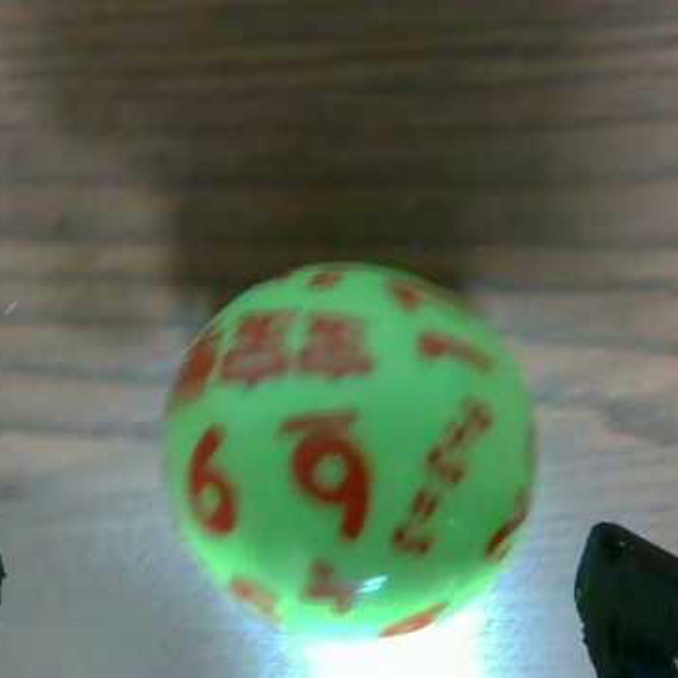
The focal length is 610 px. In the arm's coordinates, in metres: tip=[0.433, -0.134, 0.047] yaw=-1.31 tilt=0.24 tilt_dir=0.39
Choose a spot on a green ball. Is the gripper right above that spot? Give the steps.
Green ball: at (351, 420)
Spot straight below the gripper: (271, 556)
Gap right in the image ≈ 0.012 m
Gap up in the image ≈ 0.024 m
Image right, in the arm's axes = (cos(yaw), sin(yaw)) = (cos(-1.31), sin(-1.31)) = (0.258, -0.966)
Image up, in the arm's axes = (-sin(yaw), cos(yaw)) = (0.966, 0.258)
Move = gap right × image right + gap up × image up = 0.012 × (0.258, -0.966) + 0.024 × (0.966, 0.258) = (0.026, -0.005) m
New position = tip + move = (0.433, -0.134) + (0.026, -0.005) = (0.459, -0.139) m
Length of the move = √(0.026² + (-0.005)²) = 0.026 m
Lined up (within 0.02 m)? 0.026 ≥ 0.02, so no
